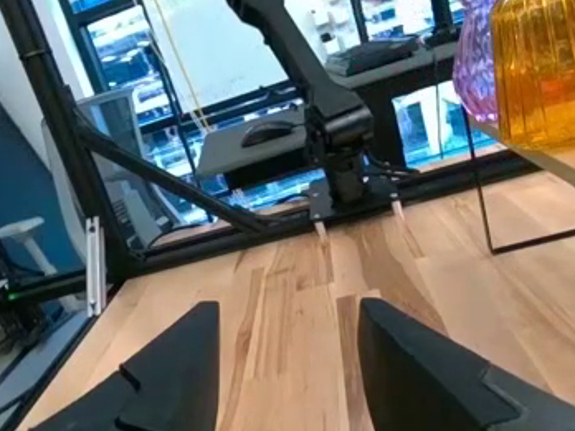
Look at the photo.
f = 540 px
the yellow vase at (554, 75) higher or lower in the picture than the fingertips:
higher
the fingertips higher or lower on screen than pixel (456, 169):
lower
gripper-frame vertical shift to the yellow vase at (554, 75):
up by 3.3 cm
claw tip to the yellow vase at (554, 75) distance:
27.5 cm
